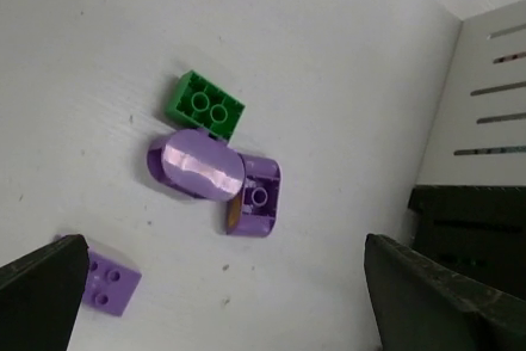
Robot, how far forward along the gripper's pointing direction is the purple lego @ (252, 211) from your fingertips, in inches? Reply in plain English.

The gripper's remaining advance to be level with the purple lego @ (252, 211) is 5.0 inches.

How far forward is the small green plastic studded brick @ (198, 104), measured from the fingertips along where the gripper points, in inches? Reply in plain English.

For the fingertips to be even with the small green plastic studded brick @ (198, 104), the arm must advance 6.9 inches.

would 5.5 inches of forward travel leave the gripper short of the small purple brick @ (111, 282)

No.

